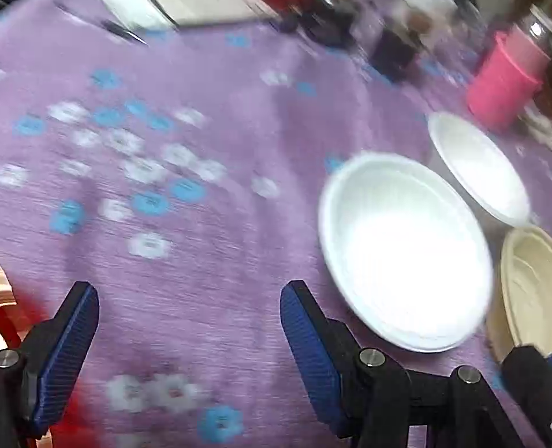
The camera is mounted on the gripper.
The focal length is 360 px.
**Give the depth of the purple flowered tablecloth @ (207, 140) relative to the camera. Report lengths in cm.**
25.6 centimetres from the camera.

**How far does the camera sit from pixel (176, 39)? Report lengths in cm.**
The depth is 31.7 centimetres.

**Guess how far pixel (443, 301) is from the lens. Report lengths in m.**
Somewhere near 0.224 metres.

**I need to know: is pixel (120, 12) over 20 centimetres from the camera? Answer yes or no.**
Yes

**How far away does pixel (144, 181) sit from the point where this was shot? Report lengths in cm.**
Close to 22.0 centimetres.

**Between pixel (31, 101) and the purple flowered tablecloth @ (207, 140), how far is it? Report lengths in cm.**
Somewhere around 14.7 centimetres.

